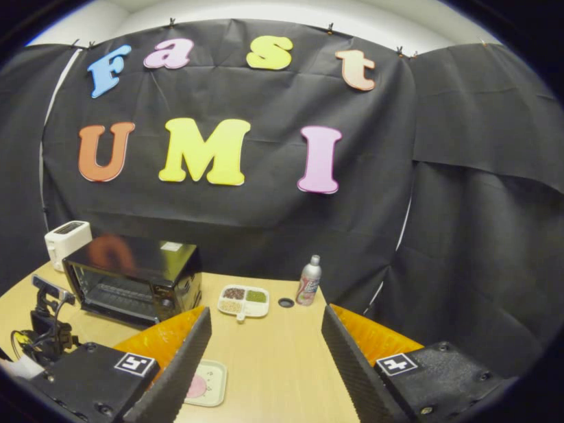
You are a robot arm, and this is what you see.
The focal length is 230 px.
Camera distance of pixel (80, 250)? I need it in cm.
Looks like 40.5 centimeters.
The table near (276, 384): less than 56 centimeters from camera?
yes
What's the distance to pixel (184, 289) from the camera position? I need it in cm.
About 44.8 centimeters from the camera.
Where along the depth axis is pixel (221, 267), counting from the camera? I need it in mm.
845 millimeters from the camera.
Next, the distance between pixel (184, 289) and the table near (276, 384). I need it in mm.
roughly 331 millimeters
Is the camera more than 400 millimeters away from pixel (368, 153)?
yes
